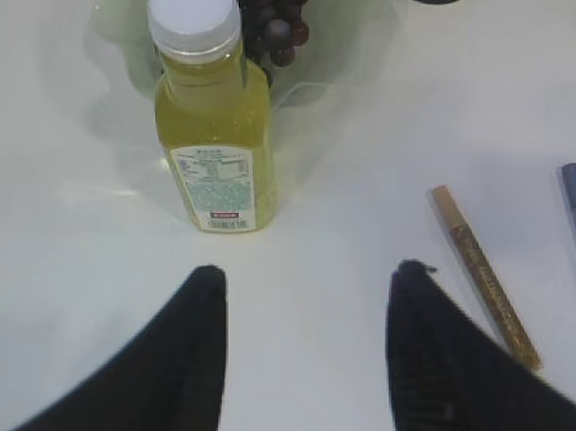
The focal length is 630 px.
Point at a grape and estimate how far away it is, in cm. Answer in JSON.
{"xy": [282, 57], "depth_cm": 45.8}
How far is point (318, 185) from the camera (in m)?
0.455
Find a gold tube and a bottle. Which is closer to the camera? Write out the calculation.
Gold tube: pixel (476, 262), depth ≈ 41.5 cm
Bottle: pixel (213, 92), depth ≈ 30.5 cm
Comparison: 30.5 < 41.5
Closer to the camera: bottle
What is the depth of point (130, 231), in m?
0.438
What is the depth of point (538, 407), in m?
0.074
